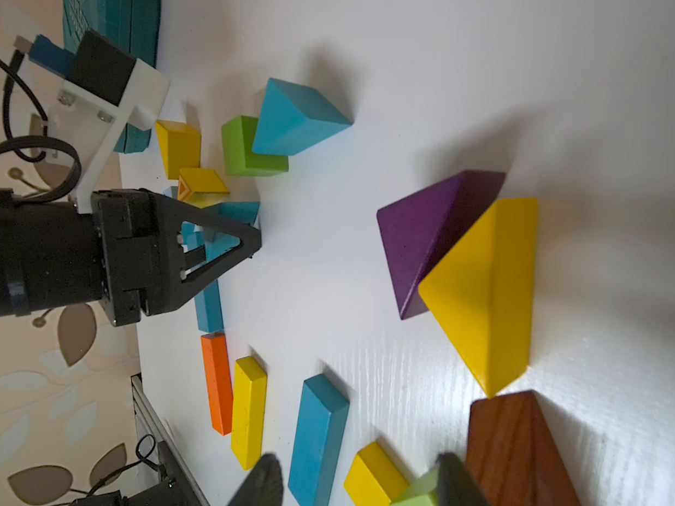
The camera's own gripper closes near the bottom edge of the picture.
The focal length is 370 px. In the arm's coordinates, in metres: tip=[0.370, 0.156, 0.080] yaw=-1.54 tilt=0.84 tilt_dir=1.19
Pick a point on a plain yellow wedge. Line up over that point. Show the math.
Plain yellow wedge: at (485, 293)
Spot straight below the gripper: (486, 385)
Offset right in the image ≈ 0.010 m
Offset up in the image ≈ 0.040 m
Image right, in the arm's axes = (cos(yaw), sin(yaw)) = (cos(-1.54), sin(-1.54)) = (0.031, -1.000)
Image up, in the arm's axes = (-sin(yaw), cos(yaw)) = (1.000, 0.031)
Move = offset right * image right + offset up * image up = 0.010 * (0.031, -1.000) + 0.040 * (1.000, 0.031) = (0.040, -0.009) m
New position = tip + move = (0.370, 0.156) + (0.040, -0.009) = (0.410, 0.147) m
Length of the move = sqrt(0.040^2 + (-0.009)^2) = 0.041 m
Lined up before moving (within 0.02 m)? 0.041 >= 0.02, so no
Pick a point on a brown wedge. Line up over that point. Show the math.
Brown wedge: at (529, 474)
Spot straight below the gripper: (486, 385)
Offset right in the image ≈ 0.024 m
Offset up in the image ≈ -0.015 m
Image right, in the arm's axes = (cos(yaw), sin(yaw)) = (cos(-1.54), sin(-1.54)) = (0.031, -1.000)
Image up, in the arm's axes = (-sin(yaw), cos(yaw)) = (1.000, 0.031)
Move = offset right * image right + offset up * image up = 0.024 * (0.031, -1.000) + (-0.015) * (1.000, 0.031) = (-0.014, -0.024) m
New position = tip + move = (0.370, 0.156) + (-0.014, -0.024) = (0.356, 0.132) m
Length of the move = sqrt((-0.014)^2 + (-0.024)^2) = 0.028 m
Lined up before moving (within 0.02 m)? 0.028 >= 0.02, so no
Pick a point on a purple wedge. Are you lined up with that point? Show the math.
Purple wedge: at (434, 241)
Spot straight below the gripper: (486, 385)
Offset right in the image ≈ -0.008 m
Offset up in the image ≈ 0.054 m
Image right, in the arm's axes = (cos(yaw), sin(yaw)) = (cos(-1.54), sin(-1.54)) = (0.031, -1.000)
Image up, in the arm's axes = (-sin(yaw), cos(yaw)) = (1.000, 0.031)
Move = offset right * image right + offset up * image up = -0.008 * (0.031, -1.000) + 0.054 * (1.000, 0.031) = (0.054, 0.010) m
New position = tip + move = (0.370, 0.156) + (0.054, 0.010) = (0.424, 0.166) m
Length of the move = sqrt(0.054^2 + 0.010^2) = 0.055 m
Lined up (within 0.02 m)? 0.055 >= 0.02, so no
